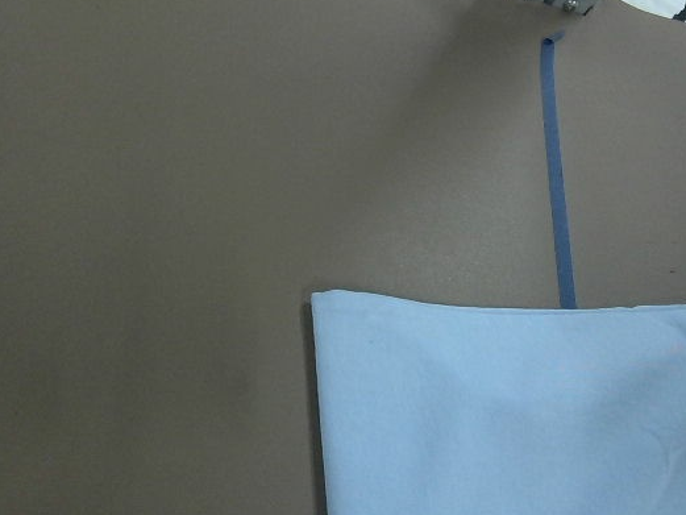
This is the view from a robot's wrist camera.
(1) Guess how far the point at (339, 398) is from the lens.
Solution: The point at (339, 398) has a depth from the camera of 28.4 centimetres.
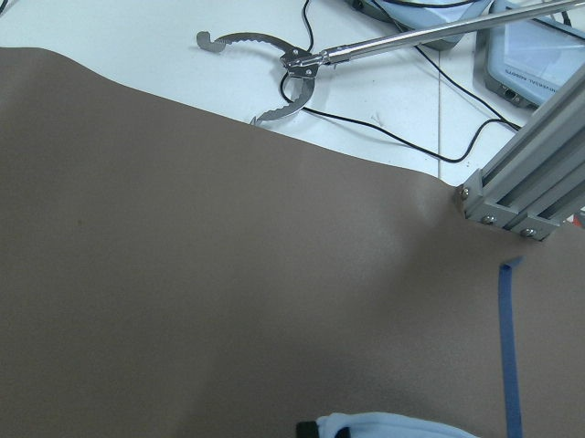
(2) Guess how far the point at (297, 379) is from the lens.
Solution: The point at (297, 379) has a depth from the camera of 23.3 centimetres.
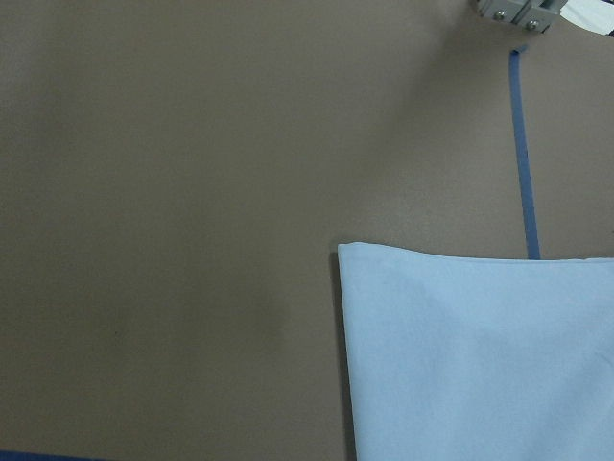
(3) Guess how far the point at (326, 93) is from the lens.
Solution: The point at (326, 93) has a depth from the camera of 33.1 centimetres.
